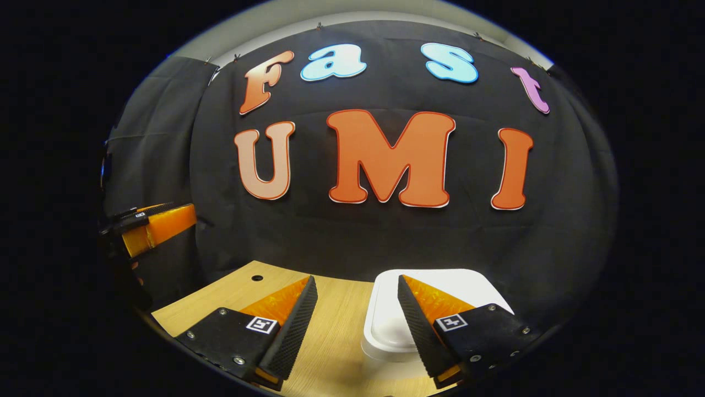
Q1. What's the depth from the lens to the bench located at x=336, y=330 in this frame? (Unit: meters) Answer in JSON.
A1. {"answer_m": 0.359}

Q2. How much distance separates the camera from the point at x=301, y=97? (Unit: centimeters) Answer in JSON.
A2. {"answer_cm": 42.8}

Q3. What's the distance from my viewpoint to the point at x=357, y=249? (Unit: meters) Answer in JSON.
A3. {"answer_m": 0.555}

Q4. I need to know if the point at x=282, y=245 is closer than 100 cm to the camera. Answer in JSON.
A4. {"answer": true}

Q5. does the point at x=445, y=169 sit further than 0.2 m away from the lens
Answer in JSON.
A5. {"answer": true}

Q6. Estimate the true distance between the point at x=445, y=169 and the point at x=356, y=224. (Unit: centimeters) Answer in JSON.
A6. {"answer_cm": 31.2}

